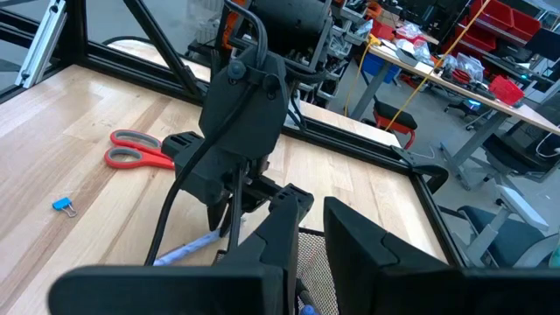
Is the gap between the camera and the point at (x=472, y=44) smaller than 6 m? Return a boolean.
True

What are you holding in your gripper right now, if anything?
Nothing that I can see

Quick one: depth of the point at (x=413, y=213)? [meters] Tell me briefly.
About 0.54 m.

Which is closer to the camera if you compare the point at (x=279, y=171) and the small blue clip located at (x=61, y=206)? Tell me briefly.
Looks like the small blue clip located at (x=61, y=206).

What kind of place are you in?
I'm at a light wooden tabletop in what looks like a workshop or lab.

Measure how far the small blue clip located at (x=61, y=206) and the point at (x=422, y=49) are from each other. [meters] Answer in a sentence.
It comes to 2.39 m.

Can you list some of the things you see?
Scissors, a blue binder clip, a black robot arm, cables, red bins, desks and chairs

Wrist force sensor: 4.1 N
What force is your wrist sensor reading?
My wrist force sensor reads 4.1 N.

